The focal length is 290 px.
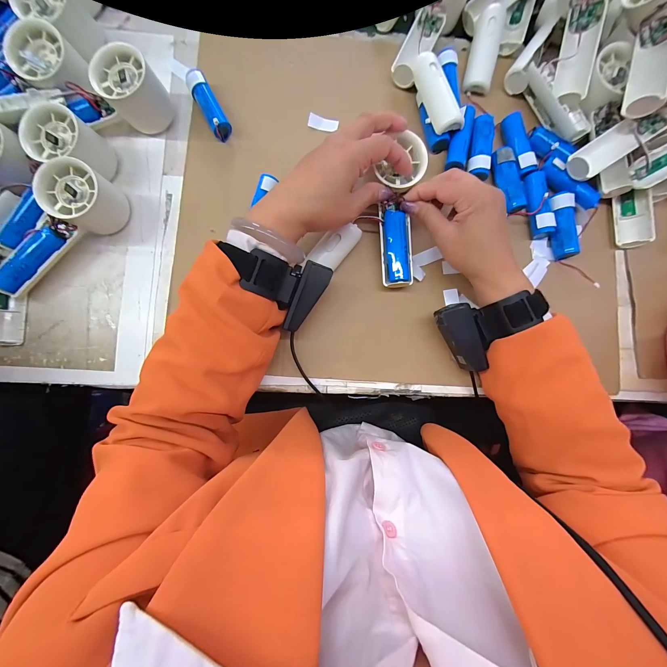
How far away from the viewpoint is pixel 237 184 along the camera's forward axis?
33.8 centimetres

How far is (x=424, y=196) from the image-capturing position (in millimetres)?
286

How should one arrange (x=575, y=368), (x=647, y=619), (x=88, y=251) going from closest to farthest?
(x=647, y=619) < (x=575, y=368) < (x=88, y=251)

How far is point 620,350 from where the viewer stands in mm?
333

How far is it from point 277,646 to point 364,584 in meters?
0.078

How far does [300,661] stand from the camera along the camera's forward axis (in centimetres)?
12.3

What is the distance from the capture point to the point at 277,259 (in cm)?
24.5

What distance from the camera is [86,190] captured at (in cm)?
27.9

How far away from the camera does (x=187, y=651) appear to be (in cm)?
11.7

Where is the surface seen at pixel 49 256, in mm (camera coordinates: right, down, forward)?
(-287, -77, 293)

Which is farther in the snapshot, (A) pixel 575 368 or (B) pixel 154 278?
(B) pixel 154 278

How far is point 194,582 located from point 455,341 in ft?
0.878

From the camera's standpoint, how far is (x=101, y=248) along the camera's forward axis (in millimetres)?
320

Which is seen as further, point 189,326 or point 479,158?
point 479,158

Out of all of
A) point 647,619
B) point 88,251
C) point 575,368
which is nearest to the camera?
point 647,619

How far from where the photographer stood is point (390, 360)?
1.067 ft

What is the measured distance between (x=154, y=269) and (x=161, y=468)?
0.218 meters

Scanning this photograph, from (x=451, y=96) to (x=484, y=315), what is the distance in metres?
0.244

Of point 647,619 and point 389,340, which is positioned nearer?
point 647,619

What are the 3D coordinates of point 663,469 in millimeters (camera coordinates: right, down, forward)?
(386, 160, 340)

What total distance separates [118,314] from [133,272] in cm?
4.9

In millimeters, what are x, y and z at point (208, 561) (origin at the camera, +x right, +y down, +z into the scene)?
(-64, 116, 148)

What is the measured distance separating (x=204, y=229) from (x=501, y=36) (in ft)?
1.384
